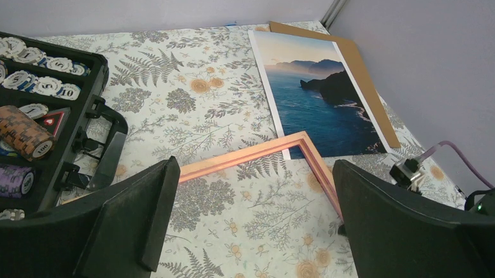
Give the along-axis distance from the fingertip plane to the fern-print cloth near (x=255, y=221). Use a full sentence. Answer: Along the tool axis, the fern-print cloth near (x=255, y=221) sits beyond the tool tip by 0.095 m.
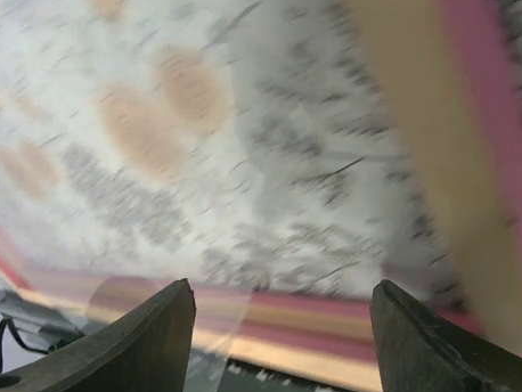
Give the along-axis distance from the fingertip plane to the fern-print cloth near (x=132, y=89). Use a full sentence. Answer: Along the tool axis, the fern-print cloth near (x=132, y=89) sits beyond the tool tip by 0.066 m.
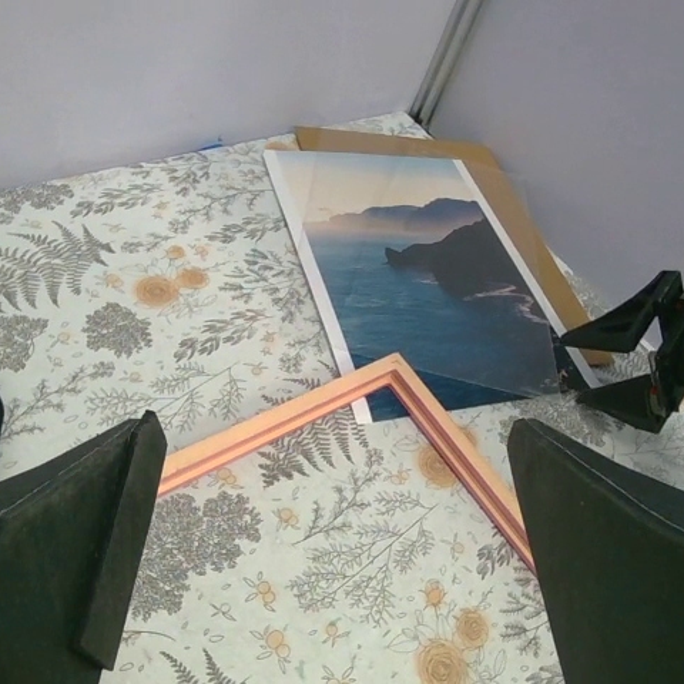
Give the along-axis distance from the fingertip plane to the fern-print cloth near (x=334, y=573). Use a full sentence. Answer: Along the tool axis, the fern-print cloth near (x=334, y=573) sits beyond the tool tip by 0.090 m.
